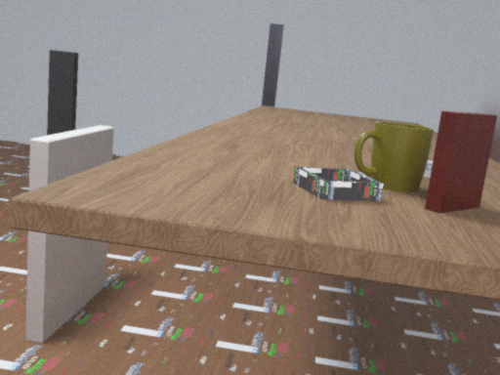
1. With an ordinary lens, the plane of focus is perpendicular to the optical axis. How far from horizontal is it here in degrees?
78
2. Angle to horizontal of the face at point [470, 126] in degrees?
90
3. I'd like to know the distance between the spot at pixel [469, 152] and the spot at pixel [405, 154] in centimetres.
10
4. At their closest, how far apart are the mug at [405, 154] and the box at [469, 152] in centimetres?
6
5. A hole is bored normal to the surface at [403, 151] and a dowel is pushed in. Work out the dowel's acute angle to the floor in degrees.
2
